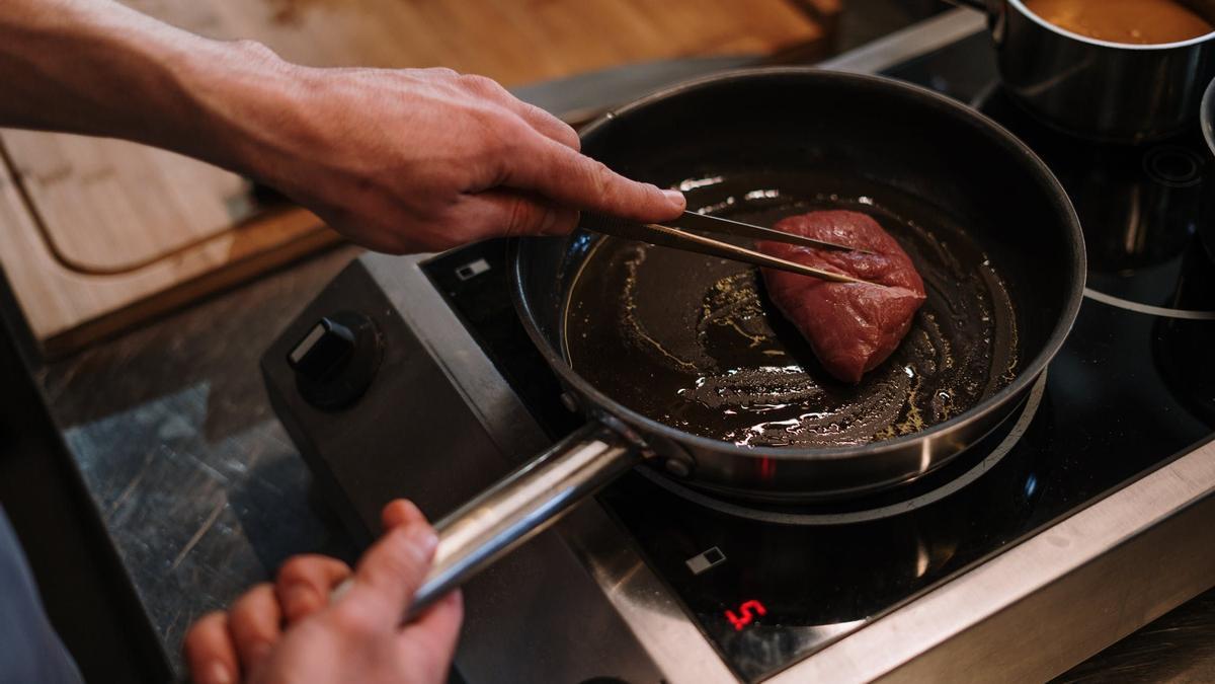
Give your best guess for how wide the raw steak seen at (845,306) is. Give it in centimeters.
~8.1cm.
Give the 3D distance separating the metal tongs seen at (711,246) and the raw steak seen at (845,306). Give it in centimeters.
~7.2cm.
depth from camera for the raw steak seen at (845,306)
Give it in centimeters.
~79.1cm.
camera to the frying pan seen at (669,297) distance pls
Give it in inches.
~32.9in.
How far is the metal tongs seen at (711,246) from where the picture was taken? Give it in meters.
~0.783m.
